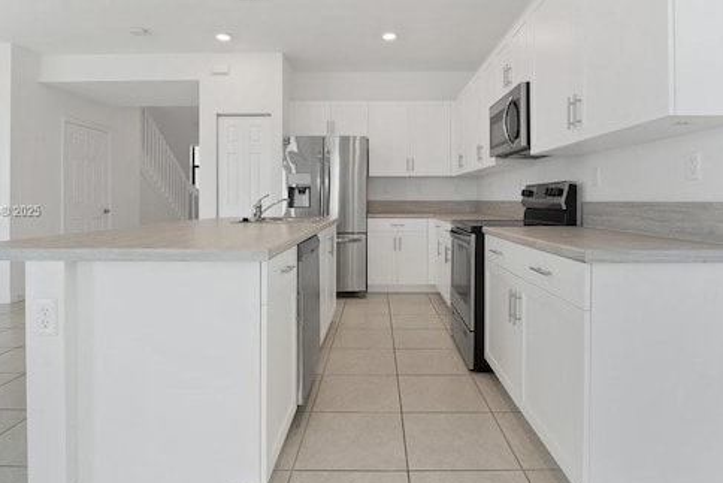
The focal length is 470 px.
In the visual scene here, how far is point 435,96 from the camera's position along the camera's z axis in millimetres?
5698

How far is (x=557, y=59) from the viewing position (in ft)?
7.72

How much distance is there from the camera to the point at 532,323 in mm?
2098

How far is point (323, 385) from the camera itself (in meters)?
2.75

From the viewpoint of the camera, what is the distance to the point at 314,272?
8.72 ft

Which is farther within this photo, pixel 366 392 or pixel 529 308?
pixel 366 392

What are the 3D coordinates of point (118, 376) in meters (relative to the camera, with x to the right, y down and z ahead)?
(-0.80, 0.44, 1.53)

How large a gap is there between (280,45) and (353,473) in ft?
13.3

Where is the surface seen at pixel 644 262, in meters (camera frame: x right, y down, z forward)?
(0.89, 0.06, 1.56)

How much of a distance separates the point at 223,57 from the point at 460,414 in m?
4.22

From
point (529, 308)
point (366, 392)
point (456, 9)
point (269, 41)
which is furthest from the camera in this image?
point (269, 41)

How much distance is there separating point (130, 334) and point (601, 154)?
2.52 m

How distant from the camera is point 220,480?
5.17 ft

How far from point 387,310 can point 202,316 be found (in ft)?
10.5

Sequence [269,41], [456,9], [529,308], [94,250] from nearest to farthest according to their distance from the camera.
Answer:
1. [94,250]
2. [529,308]
3. [456,9]
4. [269,41]

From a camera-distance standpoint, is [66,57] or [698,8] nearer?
[698,8]

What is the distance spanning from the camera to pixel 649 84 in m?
1.62

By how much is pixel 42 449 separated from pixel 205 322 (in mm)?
641

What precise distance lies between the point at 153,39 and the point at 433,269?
3.72 meters

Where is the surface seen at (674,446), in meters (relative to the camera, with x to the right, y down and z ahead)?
(0.98, 0.64, 1.59)

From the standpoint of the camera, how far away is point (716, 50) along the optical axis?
1.52 m

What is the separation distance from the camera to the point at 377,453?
2.04 meters

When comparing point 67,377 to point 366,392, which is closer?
point 67,377
